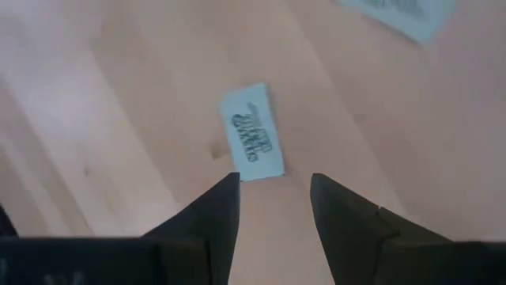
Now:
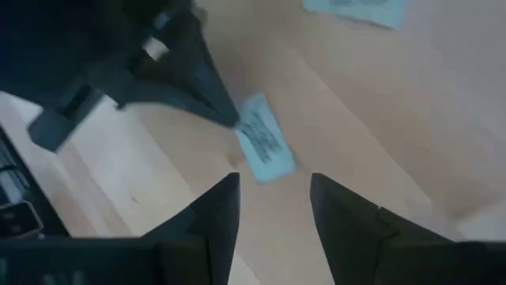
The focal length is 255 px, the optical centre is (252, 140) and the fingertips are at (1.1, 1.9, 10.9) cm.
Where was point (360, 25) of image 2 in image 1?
[389, 33]
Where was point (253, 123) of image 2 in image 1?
[246, 115]
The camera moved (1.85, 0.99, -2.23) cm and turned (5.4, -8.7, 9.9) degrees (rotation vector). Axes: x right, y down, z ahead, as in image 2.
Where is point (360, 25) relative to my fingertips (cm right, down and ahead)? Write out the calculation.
In image 1: (389, 33)
Lens distortion: small
With the camera's turn undone = (389, 33) rotated by (-5.4, 8.7, -9.9) degrees = (416, 26)
Shift in x = 416 - 360 = 56 px
Pixels from centre = 416 - 252 = 164 px
Depth = (focal length × move right - pixels from centre × move ahead) / shift = (255 × 1.85 - 164 × (-2.23)) / 56 = (471.75 - (-365.72)) / 56 = 837.47 / 56 = 15.0 cm
Right of the camera ≈ 6.5 cm
Down from the camera ≈ -6.8 cm
From the fingertips = (right, down, depth) - fingertips = (6.5, -6.8, 15.0) - (1.1, 1.9, 10.9) = (5.4, -8.7, 4.1) cm
Between the fingers? no
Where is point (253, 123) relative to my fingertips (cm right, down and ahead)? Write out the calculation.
In image 1: (246, 115)
Lens distortion: small
With the camera's turn undone = (246, 115) rotated by (-5.4, 8.7, -9.9) degrees = (283, 137)
Shift in x = 283 - 253 = 30 px
Pixels from centre = 283 - 252 = 31 px
Depth = (focal length × move right - pixels from centre × move ahead) / shift = (255 × 1.85 - 31 × (-2.23)) / 30 = (471.75 - (-69.13)) / 30 = 540.88 / 30 = 18.0 cm
Right of the camera = (x - centre x) × depth / focal length = (253 - 252) × 18.0 / 255 = 0.1 cm
Down from the camera = (y - centre y) × depth / focal length = (123 - 140) × 18.0 / 255 = -1.2 cm
From the fingertips = (right, down, depth) - fingertips = (0.1, -1.2, 18.0) - (1.1, 1.9, 10.9) = (-1.0, -3.1, 7.1) cm
Between the fingers? no
